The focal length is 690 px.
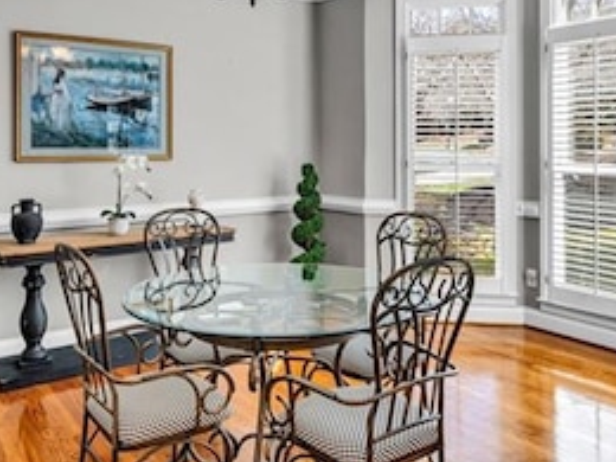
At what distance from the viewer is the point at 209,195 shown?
16.7ft

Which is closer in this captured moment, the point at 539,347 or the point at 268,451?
the point at 268,451

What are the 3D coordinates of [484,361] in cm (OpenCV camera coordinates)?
(109, 79, 446)

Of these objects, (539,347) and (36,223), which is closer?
(36,223)

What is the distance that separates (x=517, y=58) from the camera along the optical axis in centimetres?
494

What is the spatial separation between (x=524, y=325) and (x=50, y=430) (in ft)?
11.0

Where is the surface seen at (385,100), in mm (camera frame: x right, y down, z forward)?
(581, -1010, 5210)

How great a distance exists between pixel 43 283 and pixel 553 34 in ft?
12.2

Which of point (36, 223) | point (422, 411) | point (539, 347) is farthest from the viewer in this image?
point (539, 347)

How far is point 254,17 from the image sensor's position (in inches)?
204

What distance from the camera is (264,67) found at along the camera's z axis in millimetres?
5288

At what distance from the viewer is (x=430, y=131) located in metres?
5.18

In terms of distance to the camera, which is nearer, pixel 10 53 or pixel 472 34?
pixel 10 53

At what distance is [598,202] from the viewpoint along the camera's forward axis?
4.63m

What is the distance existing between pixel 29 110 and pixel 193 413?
260cm

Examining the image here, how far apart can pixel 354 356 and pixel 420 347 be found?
27.2 inches

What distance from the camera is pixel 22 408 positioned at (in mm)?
3644

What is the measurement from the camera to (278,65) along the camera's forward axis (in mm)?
5374

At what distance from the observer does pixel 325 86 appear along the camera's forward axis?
5.57 meters

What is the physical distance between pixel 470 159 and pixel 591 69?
103 cm

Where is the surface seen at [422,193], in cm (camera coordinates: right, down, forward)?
(86, -31, 523)

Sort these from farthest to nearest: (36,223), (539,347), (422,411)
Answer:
(539,347)
(36,223)
(422,411)

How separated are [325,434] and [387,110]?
3.36m
